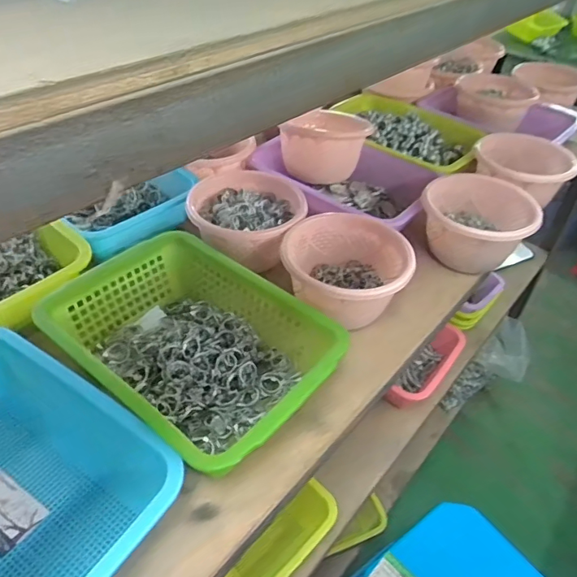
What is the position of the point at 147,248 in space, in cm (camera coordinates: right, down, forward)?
(-15.9, -4.5, 56.1)

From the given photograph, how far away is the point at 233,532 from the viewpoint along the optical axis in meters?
0.421

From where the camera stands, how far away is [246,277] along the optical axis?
1.740ft

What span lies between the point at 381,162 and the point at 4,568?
69.4 centimetres

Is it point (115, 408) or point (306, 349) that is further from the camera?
point (306, 349)

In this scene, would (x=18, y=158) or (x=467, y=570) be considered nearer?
(x=18, y=158)

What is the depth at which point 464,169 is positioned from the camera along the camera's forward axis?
30.17 inches

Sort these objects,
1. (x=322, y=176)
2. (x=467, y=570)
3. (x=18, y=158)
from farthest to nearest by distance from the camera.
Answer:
(x=467, y=570) → (x=322, y=176) → (x=18, y=158)

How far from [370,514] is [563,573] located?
780 millimetres

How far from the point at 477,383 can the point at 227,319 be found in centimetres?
111.6

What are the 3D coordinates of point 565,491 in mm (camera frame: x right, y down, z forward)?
(882, 646, 1583)

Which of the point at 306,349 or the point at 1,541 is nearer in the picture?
the point at 1,541

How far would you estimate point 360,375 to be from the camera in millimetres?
564

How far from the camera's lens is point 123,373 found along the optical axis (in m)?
0.508

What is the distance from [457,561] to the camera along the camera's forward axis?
0.865 m

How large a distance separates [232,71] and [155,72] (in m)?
0.030

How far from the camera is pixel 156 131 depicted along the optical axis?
153mm

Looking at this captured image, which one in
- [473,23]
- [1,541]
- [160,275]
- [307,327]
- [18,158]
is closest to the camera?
[18,158]

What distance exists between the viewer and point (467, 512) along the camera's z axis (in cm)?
93.0

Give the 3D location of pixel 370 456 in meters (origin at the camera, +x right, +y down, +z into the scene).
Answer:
(0.144, 0.296, 0.874)

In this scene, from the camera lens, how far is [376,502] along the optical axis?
3.649ft

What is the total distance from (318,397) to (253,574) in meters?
0.388

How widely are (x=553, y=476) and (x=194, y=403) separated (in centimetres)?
156.1
